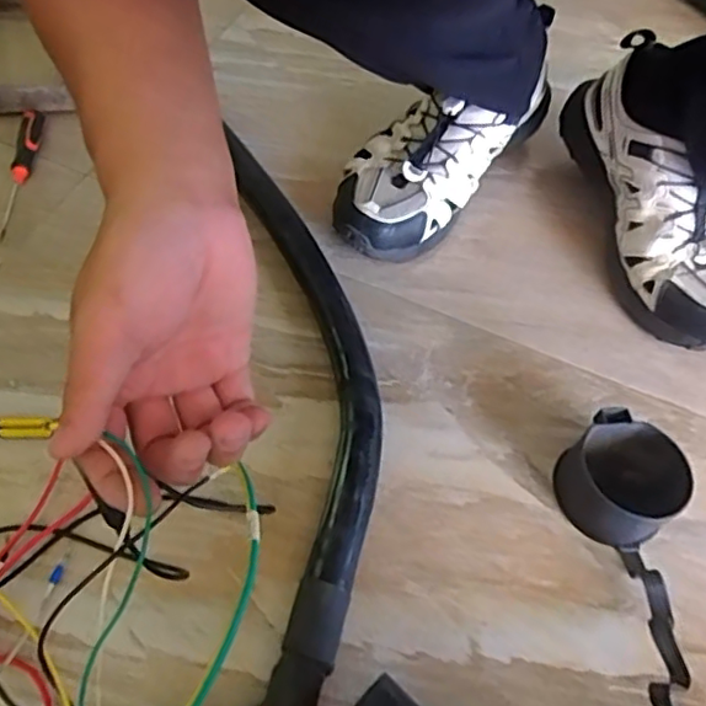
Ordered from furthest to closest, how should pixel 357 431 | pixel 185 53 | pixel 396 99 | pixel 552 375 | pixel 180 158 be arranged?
pixel 396 99 → pixel 552 375 → pixel 357 431 → pixel 185 53 → pixel 180 158

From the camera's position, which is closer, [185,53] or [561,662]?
[185,53]

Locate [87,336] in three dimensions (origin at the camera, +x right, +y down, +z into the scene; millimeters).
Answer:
(-105, -7, 262)

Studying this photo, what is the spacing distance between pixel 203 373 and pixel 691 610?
1.200 ft

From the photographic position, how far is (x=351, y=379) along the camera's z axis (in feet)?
1.692

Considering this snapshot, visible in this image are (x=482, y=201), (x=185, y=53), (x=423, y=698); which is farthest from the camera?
(x=482, y=201)

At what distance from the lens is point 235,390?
0.329 meters

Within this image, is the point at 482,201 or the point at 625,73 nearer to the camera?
the point at 625,73

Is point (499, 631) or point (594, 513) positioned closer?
point (499, 631)

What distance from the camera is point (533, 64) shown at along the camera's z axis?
55.7 centimetres

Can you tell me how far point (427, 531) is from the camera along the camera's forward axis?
0.490m

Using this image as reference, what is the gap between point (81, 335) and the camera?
26.2 cm

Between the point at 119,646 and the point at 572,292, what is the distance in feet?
1.465

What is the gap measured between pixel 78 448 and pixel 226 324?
0.275 feet

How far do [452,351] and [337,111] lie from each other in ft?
1.051

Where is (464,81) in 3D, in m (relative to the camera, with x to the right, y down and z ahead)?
(0.084, -0.206, 0.516)

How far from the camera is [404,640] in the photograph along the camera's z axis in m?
0.454

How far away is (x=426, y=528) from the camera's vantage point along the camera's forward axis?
491 mm

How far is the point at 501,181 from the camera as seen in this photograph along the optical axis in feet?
2.267

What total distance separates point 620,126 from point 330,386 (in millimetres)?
326

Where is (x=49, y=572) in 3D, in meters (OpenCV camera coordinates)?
(-0.199, 0.143, 0.445)

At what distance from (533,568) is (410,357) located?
17.5 cm

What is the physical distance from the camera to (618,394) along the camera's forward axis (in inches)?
22.27
